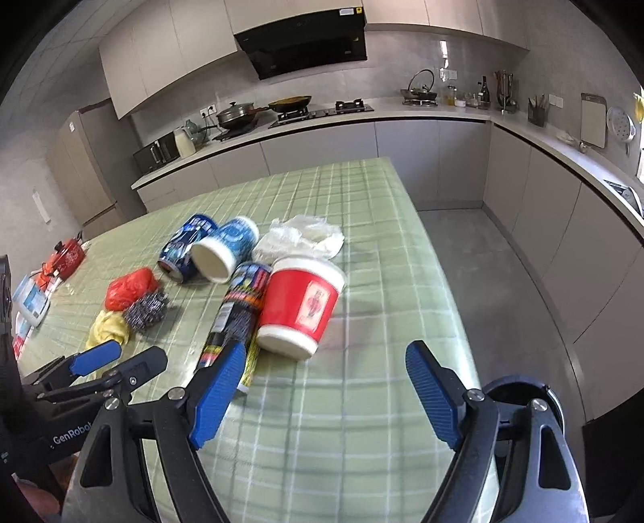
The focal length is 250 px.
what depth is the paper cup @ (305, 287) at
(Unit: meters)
0.211 m

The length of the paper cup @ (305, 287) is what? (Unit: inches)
3.6 in

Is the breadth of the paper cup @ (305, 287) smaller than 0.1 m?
yes

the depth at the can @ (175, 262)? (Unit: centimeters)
30.7 cm

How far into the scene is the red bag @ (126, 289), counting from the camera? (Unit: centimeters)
29.7 cm

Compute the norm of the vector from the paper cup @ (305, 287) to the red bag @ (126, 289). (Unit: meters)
0.308 m

